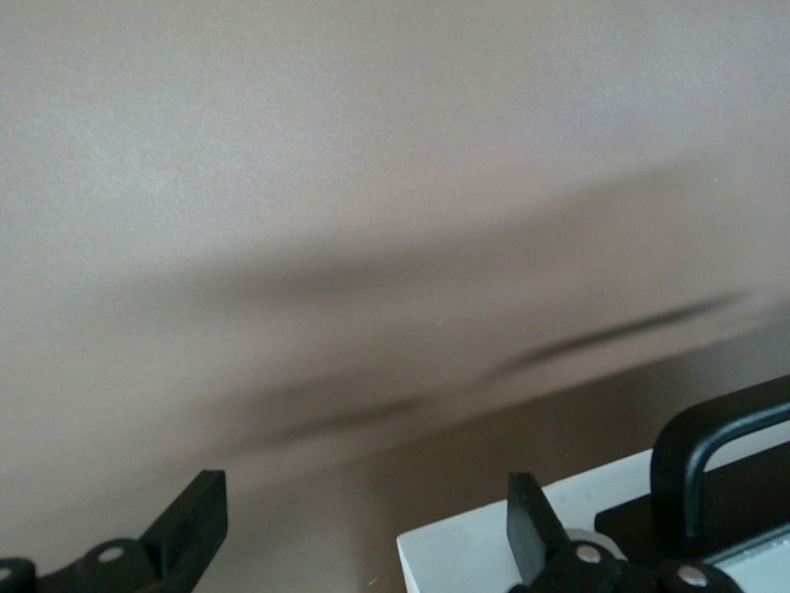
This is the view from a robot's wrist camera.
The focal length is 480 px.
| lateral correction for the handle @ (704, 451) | right |
